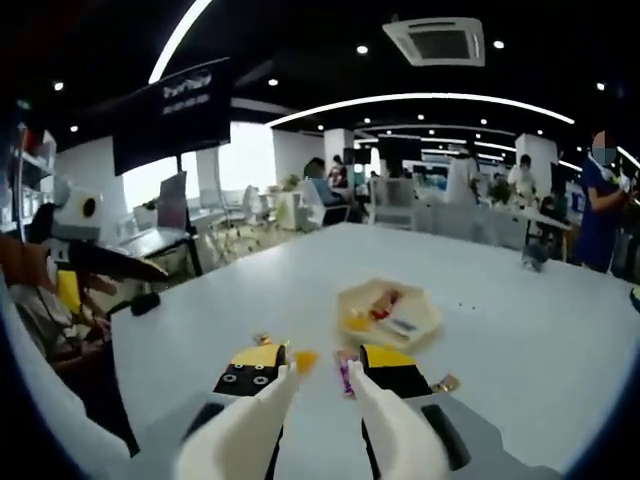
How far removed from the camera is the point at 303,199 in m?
3.871

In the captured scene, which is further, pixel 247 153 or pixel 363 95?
pixel 247 153

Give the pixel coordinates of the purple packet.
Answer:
[346,376]

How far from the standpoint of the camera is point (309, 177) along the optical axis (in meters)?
2.477

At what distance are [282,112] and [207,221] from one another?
378.1 centimetres

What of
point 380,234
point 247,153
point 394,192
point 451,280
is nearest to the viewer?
point 451,280

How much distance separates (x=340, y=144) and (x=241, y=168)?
2997mm

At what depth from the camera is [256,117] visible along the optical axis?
4.521 metres

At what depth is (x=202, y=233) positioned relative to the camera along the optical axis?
2003mm

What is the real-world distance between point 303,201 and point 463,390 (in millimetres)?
3884

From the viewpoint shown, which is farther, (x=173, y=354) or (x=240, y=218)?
(x=240, y=218)

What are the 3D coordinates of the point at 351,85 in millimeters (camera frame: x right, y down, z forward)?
(523, -3060, 3116)

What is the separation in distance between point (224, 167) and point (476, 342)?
5.306 m

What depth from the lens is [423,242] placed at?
0.838 metres

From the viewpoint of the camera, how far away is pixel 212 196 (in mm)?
4145

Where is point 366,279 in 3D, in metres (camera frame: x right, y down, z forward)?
(0.115, 0.086, 0.561)

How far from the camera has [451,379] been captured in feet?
0.750

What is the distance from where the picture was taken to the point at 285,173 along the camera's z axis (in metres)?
5.734
